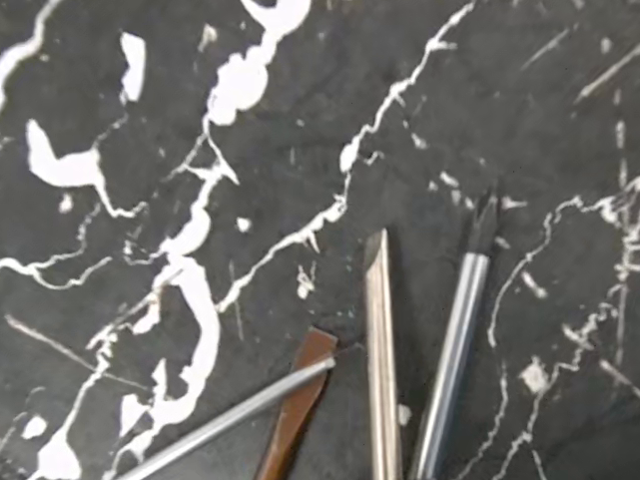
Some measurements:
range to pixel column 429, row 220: 5.1 inches
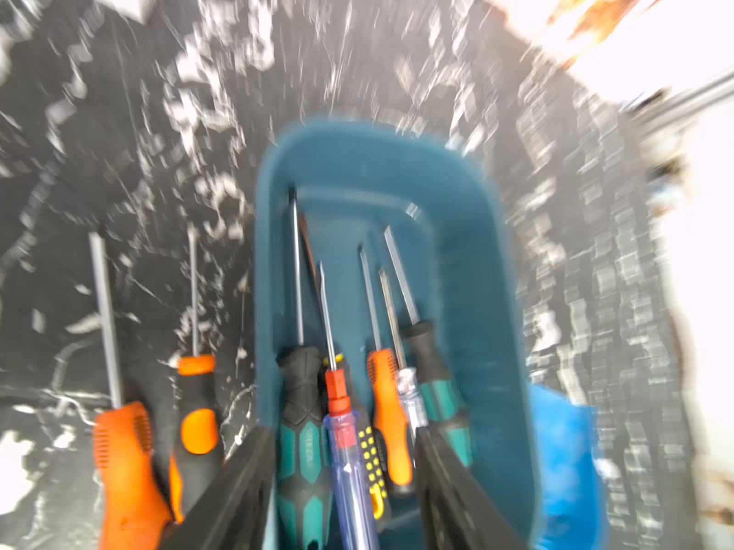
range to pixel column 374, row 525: 6.7 inches
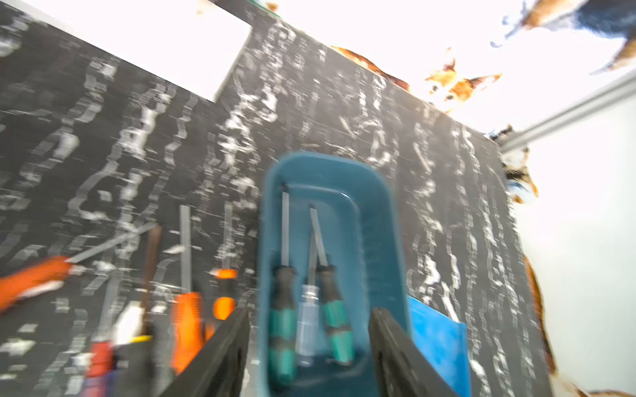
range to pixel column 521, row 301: 16.2 inches
